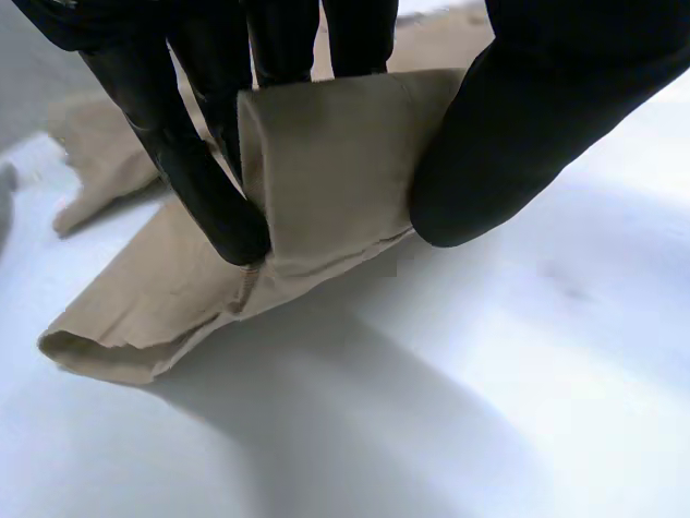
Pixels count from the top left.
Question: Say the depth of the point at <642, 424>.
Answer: 23 cm

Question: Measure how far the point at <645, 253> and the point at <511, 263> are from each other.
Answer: 9 cm

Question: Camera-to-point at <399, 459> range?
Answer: 23 cm

